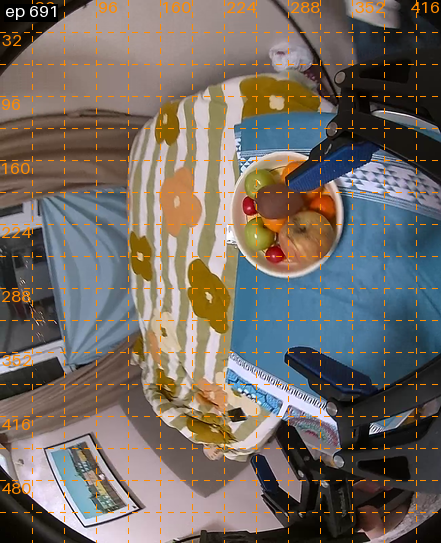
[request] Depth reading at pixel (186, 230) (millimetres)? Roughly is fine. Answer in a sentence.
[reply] Judging by eye, pixel (186, 230) is 808 mm from the camera.
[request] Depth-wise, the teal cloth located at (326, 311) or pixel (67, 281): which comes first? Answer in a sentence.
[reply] Comparing the teal cloth located at (326, 311) and pixel (67, 281), the smaller distance from the camera belongs to the teal cloth located at (326, 311).
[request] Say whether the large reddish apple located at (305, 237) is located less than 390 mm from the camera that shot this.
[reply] yes
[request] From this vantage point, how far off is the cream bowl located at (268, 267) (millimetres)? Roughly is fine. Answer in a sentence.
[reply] From the lens, the cream bowl located at (268, 267) is about 346 mm away.
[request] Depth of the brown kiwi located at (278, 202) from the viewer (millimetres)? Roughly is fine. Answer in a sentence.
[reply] Along the camera's viewing axis, the brown kiwi located at (278, 202) is 253 mm out.
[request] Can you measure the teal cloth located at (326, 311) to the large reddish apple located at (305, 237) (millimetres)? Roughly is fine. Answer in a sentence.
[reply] distance from the teal cloth located at (326, 311) to the large reddish apple located at (305, 237) is roughly 157 mm
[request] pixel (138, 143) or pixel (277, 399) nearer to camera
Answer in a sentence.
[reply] Of the two, pixel (138, 143) and pixel (277, 399), the one nearest the camera is pixel (277, 399).
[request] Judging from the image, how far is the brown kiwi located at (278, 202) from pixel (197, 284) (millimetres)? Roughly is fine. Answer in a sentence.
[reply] Between the brown kiwi located at (278, 202) and pixel (197, 284), the distance is 623 mm.
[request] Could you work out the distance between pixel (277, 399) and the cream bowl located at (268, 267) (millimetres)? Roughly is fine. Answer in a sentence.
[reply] Taking depth into account, pixel (277, 399) and the cream bowl located at (268, 267) are 335 mm apart.
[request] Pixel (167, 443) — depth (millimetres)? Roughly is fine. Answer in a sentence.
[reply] Pixel (167, 443) lies at roughly 1004 mm from the camera.
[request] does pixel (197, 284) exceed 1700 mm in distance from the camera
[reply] no
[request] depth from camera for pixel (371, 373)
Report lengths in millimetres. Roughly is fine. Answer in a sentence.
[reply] Pixel (371, 373) appears at a camera distance of 275 mm.
